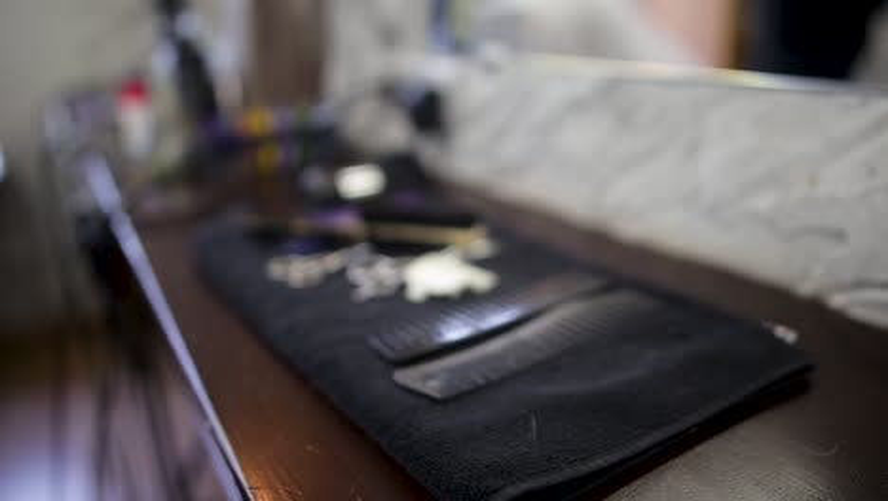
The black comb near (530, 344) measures 1.0 inches across.
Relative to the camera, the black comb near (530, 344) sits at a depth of 23.3 inches.
